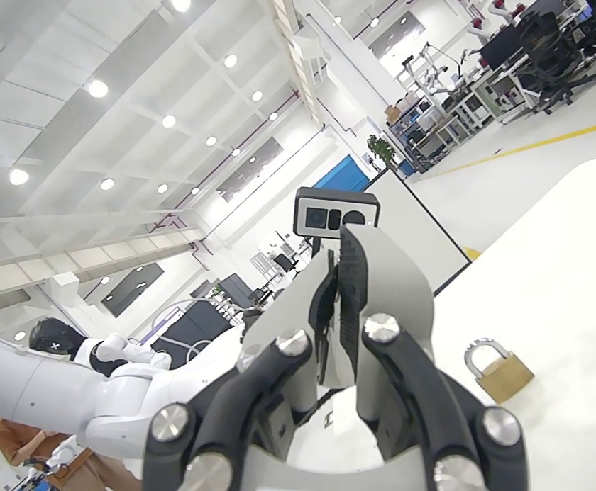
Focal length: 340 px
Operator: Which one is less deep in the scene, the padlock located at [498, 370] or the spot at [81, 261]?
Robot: The padlock located at [498, 370]
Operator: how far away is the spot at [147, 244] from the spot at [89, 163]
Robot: Roughly 7.4 ft
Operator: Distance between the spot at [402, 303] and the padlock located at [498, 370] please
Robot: Roughly 0.9 ft
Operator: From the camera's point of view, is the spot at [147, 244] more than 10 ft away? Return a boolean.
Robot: True
